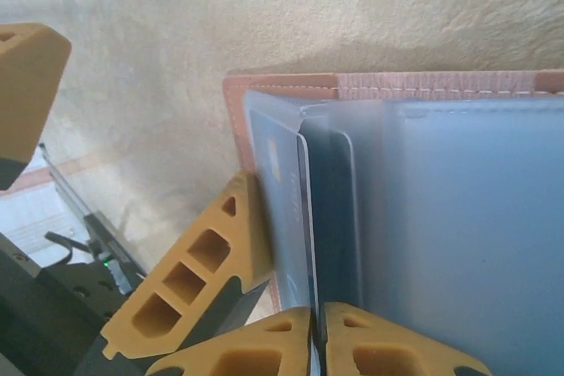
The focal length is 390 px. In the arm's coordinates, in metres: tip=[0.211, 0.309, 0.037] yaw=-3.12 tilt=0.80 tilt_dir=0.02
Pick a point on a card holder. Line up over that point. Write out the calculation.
Card holder: at (299, 85)
Spot straight below the gripper: (350, 298)
Error right in the image ≈ -0.032 m
Error up in the image ≈ 0.048 m
Image right, in the arm's axes = (cos(yaw), sin(yaw)) = (cos(-3.12), sin(-3.12)) = (-1.000, -0.022)
Image up, in the arm's axes = (-sin(yaw), cos(yaw)) = (0.022, -1.000)
Move = error right * image right + error up * image up = -0.032 * (-1.000, -0.022) + 0.048 * (0.022, -1.000) = (0.033, -0.047) m
Goal = tip + move = (0.211, 0.309) + (0.033, -0.047) = (0.244, 0.262) m
Length of the move = sqrt(0.033^2 + (-0.047)^2) = 0.057 m
Lined up to begin with (within 0.02 m)? 0.057 >= 0.02, so no
